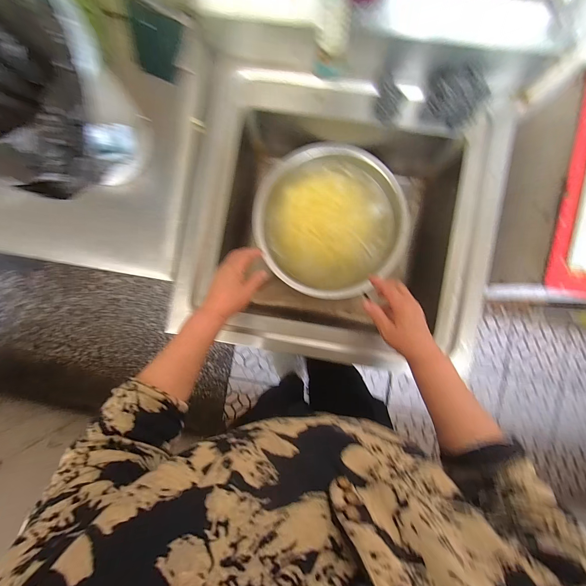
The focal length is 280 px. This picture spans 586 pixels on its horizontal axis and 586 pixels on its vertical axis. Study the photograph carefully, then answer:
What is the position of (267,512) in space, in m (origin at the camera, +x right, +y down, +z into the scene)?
(-0.019, 0.163, 0.207)

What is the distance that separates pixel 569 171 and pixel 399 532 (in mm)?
628

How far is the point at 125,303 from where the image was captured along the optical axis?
1.392 metres

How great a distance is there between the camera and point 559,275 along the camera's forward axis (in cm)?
49.0

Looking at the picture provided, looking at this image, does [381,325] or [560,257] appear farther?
[560,257]

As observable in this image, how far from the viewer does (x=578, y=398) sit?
1.259m

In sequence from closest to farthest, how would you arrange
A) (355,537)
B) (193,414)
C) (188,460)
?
(355,537) → (188,460) → (193,414)

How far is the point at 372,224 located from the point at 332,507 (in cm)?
60.5

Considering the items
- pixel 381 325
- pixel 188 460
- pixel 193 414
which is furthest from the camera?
pixel 193 414

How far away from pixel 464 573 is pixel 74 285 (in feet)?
5.724

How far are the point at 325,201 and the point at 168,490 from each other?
632 millimetres

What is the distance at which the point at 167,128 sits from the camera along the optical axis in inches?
22.32

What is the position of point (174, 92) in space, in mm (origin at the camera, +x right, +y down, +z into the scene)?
(-236, -399, 555)

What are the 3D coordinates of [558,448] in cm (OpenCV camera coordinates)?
(121.5, 71.4, 127.9)

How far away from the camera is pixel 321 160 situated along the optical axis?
667 millimetres

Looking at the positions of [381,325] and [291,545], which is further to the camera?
[381,325]

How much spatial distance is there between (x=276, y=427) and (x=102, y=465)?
171 mm

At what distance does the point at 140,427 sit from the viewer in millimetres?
324

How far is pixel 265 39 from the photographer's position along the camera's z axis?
0.529m

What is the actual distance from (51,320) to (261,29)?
1609 millimetres

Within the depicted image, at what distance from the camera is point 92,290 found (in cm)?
136.2

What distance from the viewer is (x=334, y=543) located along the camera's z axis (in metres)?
0.184

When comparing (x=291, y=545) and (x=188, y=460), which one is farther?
(x=188, y=460)
